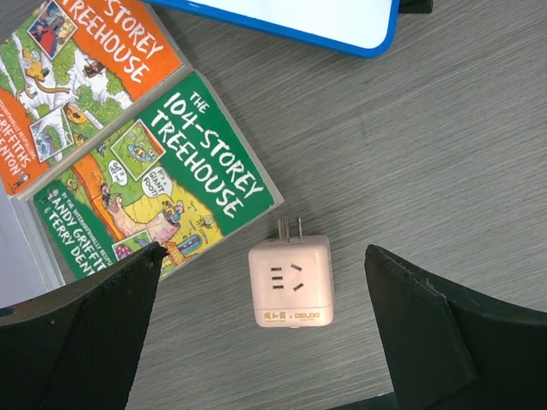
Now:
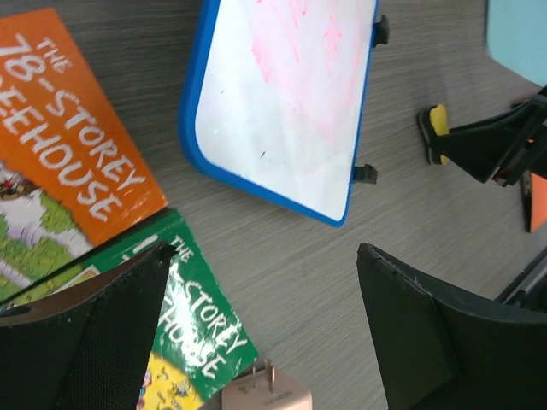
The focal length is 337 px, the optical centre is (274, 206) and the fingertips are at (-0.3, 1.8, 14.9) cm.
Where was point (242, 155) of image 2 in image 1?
out of view
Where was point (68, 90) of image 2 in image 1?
out of view
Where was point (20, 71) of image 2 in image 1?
out of view
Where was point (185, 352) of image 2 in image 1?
[208, 191]
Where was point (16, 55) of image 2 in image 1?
out of view
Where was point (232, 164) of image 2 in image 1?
out of view
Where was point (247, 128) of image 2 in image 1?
out of view
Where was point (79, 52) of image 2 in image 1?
out of view
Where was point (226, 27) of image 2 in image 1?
out of view
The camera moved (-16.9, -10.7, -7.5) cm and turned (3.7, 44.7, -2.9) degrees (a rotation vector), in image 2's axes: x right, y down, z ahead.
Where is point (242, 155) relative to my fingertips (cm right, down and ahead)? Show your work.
In image 1: out of view, so can't triangulate
Estimated depth ≈ 16.0 cm
Right of the camera = (x - centre x) · depth / focal length = (242 - 274) · 16.0 / 337 = -1.5 cm
Down from the camera = (y - centre y) · depth / focal length = (155 - 206) · 16.0 / 337 = -2.4 cm
From the fingertips = (right, down, depth) - fingertips = (-1.5, -2.4, 16.0) - (-0.3, 1.8, 14.9) = (-1.2, -4.2, 1.1) cm
Between the fingers? no
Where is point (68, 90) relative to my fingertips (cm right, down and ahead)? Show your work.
In image 1: out of view, so can't triangulate
Estimated depth ≈ 19.2 cm
Right of the camera ≈ -11.9 cm
Down from the camera ≈ -6.7 cm
From the fingertips = (right, down, depth) - fingertips = (-11.9, -6.7, 19.2) - (-0.3, 1.8, 14.9) = (-11.6, -8.5, 4.3) cm
Between the fingers? no
